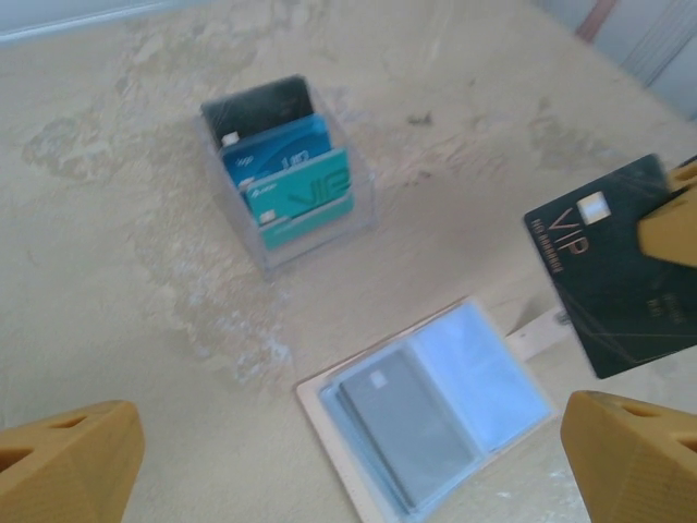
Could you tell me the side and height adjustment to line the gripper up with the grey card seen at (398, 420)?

right: 3.4 centimeters, down: 14.8 centimeters

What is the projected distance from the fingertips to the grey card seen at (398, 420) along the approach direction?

13.7 centimeters

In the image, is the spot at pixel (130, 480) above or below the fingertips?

below

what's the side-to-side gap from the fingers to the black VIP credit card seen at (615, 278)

right: 11.1 centimeters

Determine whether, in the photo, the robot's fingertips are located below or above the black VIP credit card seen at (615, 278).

below

